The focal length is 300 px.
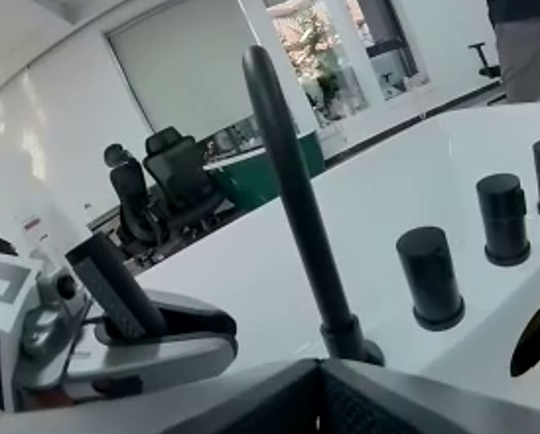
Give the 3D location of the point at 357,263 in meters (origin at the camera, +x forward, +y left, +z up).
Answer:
(0.826, -0.253, -0.136)

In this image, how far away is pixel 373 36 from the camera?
11.237ft

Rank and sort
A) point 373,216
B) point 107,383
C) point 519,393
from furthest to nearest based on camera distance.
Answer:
point 373,216 → point 519,393 → point 107,383

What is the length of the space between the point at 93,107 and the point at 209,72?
1.42m

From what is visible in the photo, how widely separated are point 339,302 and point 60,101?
4.10m

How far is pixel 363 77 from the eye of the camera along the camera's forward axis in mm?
3431

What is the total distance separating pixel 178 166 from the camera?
2.72 metres

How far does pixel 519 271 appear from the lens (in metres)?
0.23

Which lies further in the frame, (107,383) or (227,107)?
(227,107)

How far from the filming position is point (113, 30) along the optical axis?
9.961 ft

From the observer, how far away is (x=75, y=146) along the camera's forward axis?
10.698ft

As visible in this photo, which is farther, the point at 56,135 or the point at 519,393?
the point at 56,135

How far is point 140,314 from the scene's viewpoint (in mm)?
189

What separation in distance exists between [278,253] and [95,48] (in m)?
3.63

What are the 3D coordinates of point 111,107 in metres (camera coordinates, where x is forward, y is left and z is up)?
(3.215, 1.867, 1.247)

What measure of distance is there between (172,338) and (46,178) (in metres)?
4.14

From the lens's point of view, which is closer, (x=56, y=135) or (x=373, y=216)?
(x=373, y=216)

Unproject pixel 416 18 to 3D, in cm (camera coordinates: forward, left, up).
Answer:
(311.2, -182.2, 261.5)

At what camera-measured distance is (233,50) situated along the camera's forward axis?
3.28m

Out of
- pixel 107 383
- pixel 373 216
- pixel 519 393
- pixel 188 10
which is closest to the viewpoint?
pixel 107 383

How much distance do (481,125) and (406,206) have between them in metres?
0.36

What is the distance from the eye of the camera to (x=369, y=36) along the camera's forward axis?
11.234 ft

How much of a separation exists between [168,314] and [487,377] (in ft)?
1.02
